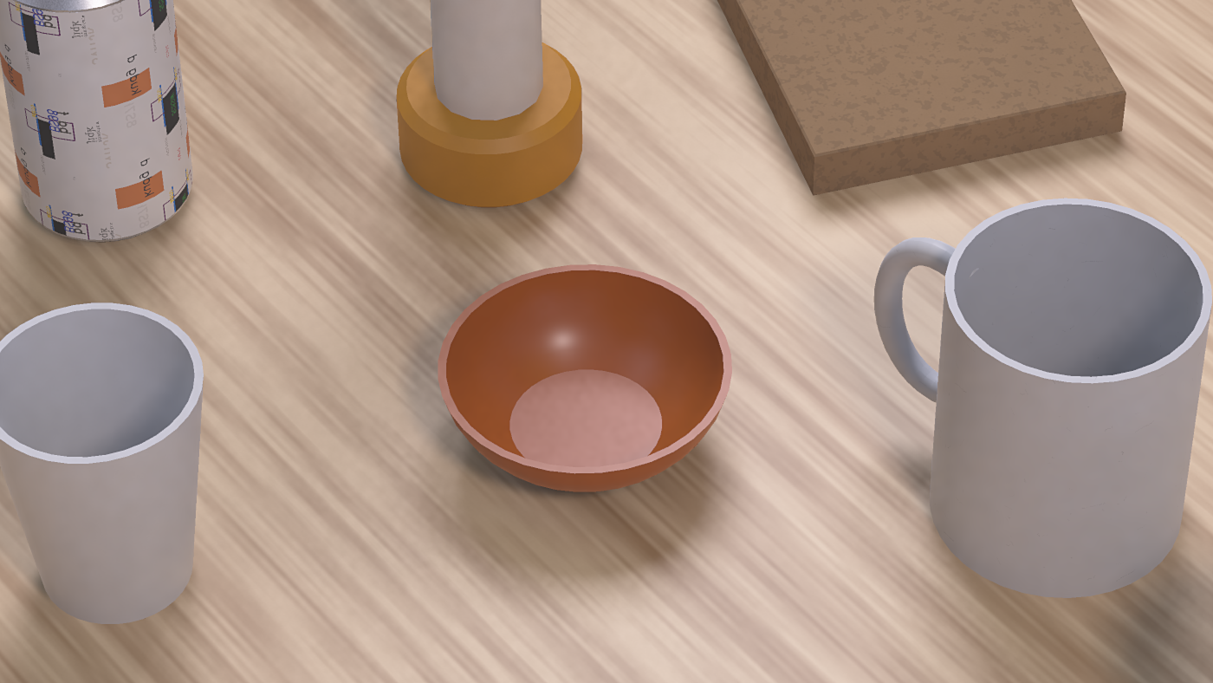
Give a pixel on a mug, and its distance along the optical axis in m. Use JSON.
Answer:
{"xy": [1049, 440], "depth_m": 1.294}

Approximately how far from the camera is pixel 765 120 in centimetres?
152.6

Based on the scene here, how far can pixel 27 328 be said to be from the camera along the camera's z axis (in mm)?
1315

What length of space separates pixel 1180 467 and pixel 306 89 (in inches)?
15.97

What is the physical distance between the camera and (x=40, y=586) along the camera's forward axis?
1.356m

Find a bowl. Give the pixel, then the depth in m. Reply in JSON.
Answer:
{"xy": [585, 375], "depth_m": 1.421}

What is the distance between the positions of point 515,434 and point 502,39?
154 millimetres

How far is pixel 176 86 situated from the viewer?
1453 millimetres

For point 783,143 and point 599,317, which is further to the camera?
point 783,143

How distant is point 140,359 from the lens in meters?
1.331

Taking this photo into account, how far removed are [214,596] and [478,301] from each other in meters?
0.148

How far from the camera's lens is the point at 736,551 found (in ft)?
4.477

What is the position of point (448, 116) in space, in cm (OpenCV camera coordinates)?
(-6.0, -8.6, 147.7)

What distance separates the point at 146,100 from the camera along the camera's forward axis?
143.7 centimetres

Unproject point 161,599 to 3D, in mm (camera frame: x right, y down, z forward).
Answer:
(-154, 89, 1343)

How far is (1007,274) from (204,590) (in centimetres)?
30.0

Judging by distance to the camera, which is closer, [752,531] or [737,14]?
[752,531]

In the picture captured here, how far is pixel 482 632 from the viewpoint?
1.339 metres
